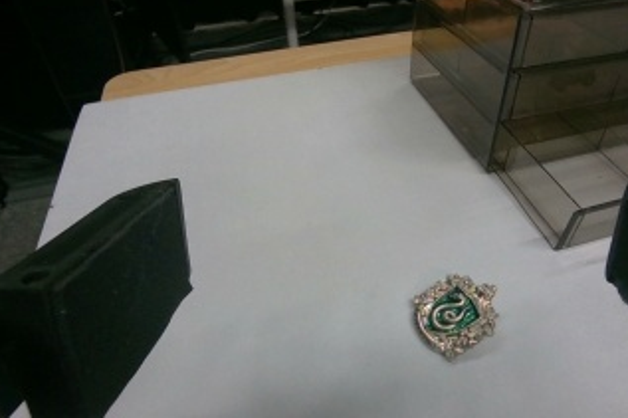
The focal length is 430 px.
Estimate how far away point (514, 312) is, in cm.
20.3
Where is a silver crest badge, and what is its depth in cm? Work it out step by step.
Position in the image: (454, 308)
Endpoints: (424, 334), (496, 288)
Span in the image = √((496 − 424)² + (334 − 288)²) = 85 px
True span ≈ 3.9 cm
Depth = focal length × true span ÷ span in the image = 430 × 3.9 ÷ 85 = 19.7 cm
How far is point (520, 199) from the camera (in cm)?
25.7
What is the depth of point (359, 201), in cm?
26.3
